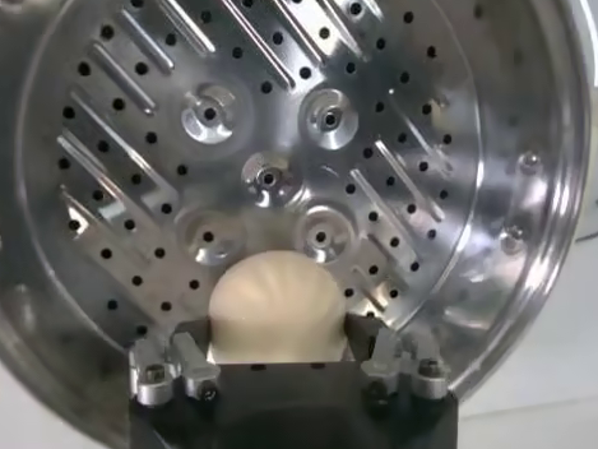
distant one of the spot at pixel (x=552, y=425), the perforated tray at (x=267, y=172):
the spot at pixel (x=552, y=425)
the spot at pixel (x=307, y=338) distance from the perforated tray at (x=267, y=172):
4.0 inches
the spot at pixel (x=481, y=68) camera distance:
10.3 inches
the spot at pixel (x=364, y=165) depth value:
10.7 inches
